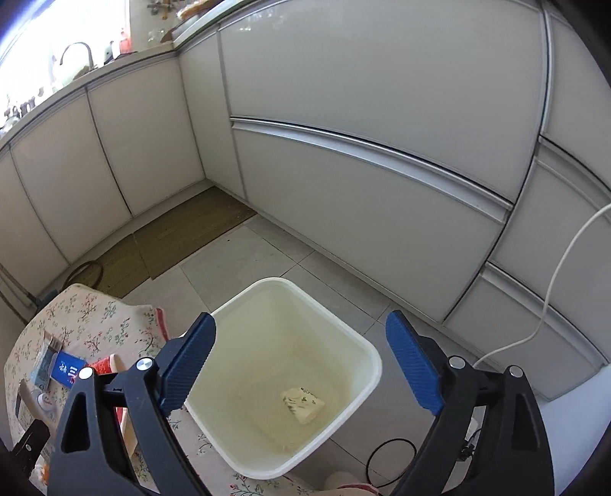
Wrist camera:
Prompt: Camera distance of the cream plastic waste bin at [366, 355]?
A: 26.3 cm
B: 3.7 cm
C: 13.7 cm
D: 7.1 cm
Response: A

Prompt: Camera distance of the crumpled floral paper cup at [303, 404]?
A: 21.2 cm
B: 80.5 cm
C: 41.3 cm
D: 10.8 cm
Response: C

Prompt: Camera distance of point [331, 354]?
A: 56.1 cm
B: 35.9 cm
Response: B

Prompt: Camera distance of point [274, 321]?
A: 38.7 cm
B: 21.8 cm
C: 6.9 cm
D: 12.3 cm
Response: A

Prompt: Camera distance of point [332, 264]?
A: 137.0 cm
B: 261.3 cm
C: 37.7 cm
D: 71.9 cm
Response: D

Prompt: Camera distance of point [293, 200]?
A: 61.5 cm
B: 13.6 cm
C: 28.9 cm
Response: A

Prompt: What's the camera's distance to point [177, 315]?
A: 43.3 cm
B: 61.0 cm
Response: B

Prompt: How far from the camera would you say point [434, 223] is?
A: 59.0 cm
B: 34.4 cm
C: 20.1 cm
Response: B

